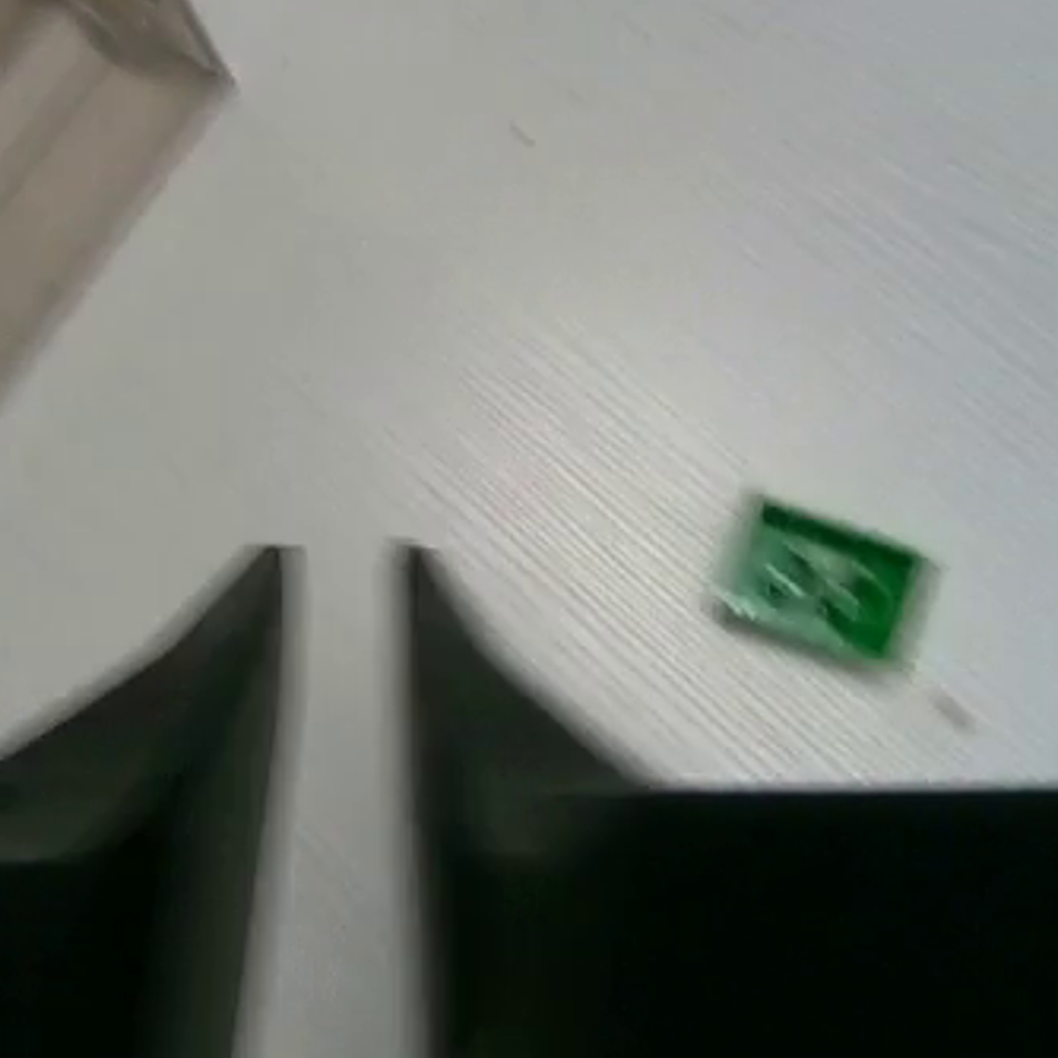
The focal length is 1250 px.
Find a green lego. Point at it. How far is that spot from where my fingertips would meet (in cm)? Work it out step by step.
Where the fingertips would meet: pixel (344, 575), depth: about 14.9 cm
Green lego: pixel (818, 574), depth: about 32.6 cm
Forward = object depth - fingertip depth = 32.6 - 14.9 = 17.7 cm
Right of the fingertips: about 11.7 cm
Down from the fingertips: about 2.0 cm
Total distance = sqrt(forward^2 + right^2 + down^2) = sqrt(17.7^2 + 11.7^2 + 2.0^2) = 21.3 cm
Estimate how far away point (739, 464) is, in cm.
35.1
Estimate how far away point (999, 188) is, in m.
0.356
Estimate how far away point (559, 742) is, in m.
0.091
